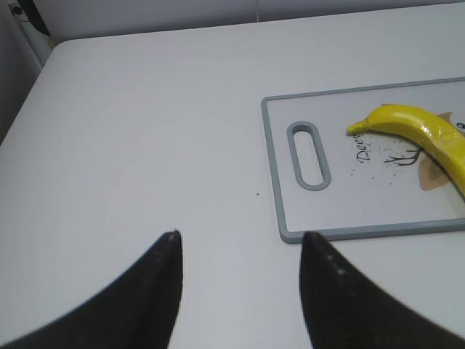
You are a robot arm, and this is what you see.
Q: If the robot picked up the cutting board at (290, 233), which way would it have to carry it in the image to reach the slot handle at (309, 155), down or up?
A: up
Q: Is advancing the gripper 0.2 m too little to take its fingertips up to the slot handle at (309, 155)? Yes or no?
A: yes
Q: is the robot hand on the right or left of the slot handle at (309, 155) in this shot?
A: left
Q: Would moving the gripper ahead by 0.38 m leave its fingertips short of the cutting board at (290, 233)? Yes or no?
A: no
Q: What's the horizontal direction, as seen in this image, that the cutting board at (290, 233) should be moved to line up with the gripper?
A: left
